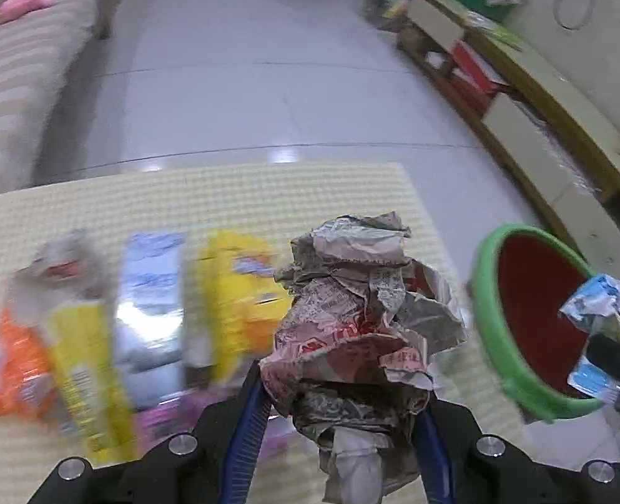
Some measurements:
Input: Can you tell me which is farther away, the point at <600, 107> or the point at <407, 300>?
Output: Looks like the point at <600, 107>.
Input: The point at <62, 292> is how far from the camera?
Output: Roughly 25.1 centimeters from the viewpoint.
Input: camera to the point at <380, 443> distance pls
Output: I'd say 9.0 centimeters.
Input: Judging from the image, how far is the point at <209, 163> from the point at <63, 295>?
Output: I'd say 87.6 centimeters.
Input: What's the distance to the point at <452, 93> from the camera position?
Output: Estimated at 157.2 centimeters.
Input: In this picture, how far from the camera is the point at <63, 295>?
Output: It's roughly 25.0 centimeters from the lens.
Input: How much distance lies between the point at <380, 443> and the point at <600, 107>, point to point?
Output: Close to 176.7 centimeters.
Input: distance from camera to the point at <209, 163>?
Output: Approximately 107.1 centimeters.
